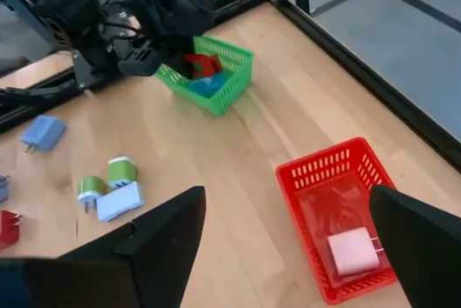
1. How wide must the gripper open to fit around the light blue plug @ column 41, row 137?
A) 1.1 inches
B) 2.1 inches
B
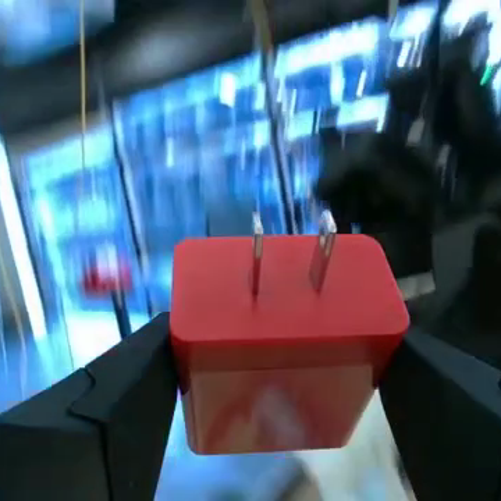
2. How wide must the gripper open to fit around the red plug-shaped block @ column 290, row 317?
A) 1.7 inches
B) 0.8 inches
A
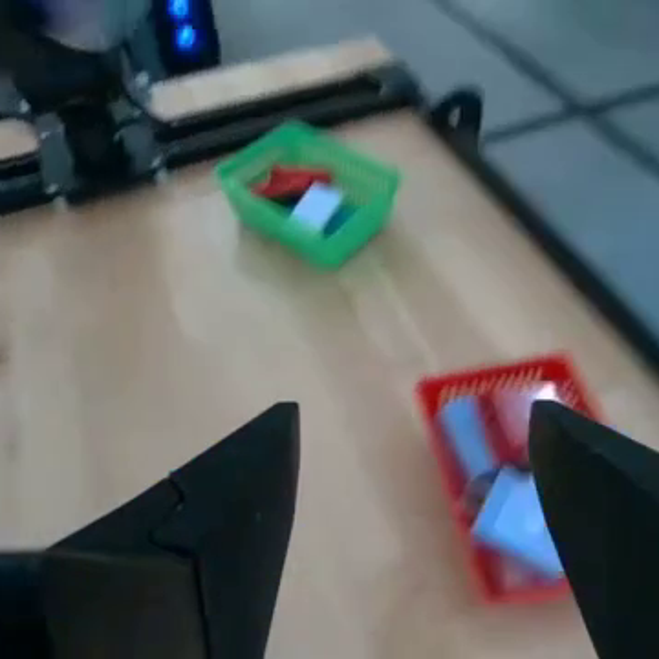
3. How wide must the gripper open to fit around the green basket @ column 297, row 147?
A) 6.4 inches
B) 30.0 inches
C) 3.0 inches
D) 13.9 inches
A
